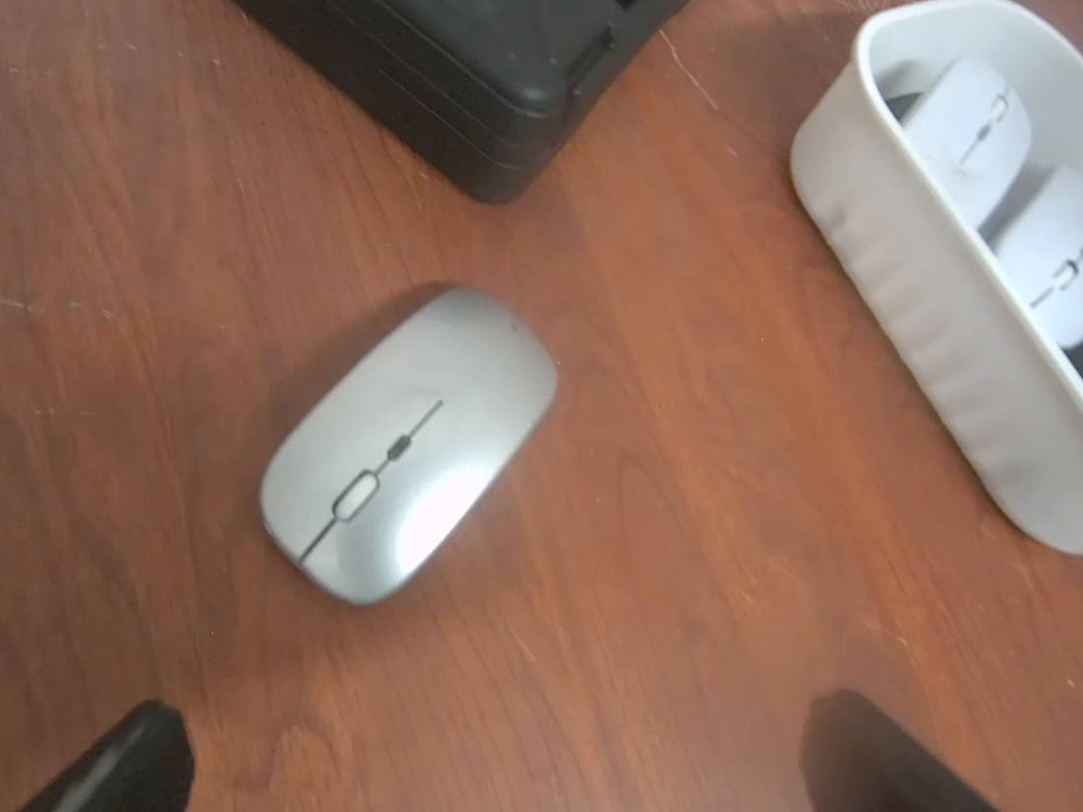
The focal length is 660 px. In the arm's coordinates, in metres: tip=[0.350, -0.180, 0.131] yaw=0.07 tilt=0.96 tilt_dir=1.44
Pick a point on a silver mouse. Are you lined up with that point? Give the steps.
Silver mouse: pixel (407, 446)
Going straight down, the gripper lands at: (399, 704)
Offset right in the image ≈ -0.005 m
Offset up in the image ≈ 0.067 m
Image right, in the arm's axes = (cos(yaw), sin(yaw)) = (cos(0.07), sin(0.07)) = (0.998, 0.070)
Image up, in the arm's axes = (-sin(yaw), cos(yaw)) = (-0.070, 0.998)
Move = offset right × image right + offset up × image up = -0.005 × (0.998, 0.070) + 0.067 × (-0.070, 0.998) = (-0.010, 0.067) m
Goal = tip + move = (0.350, -0.180) + (-0.010, 0.067) = (0.340, -0.113) m
Length of the move = √((-0.010)² + 0.067²) = 0.068 m
Lined up (within 0.02 m)? 0.068 ≥ 0.02, so no
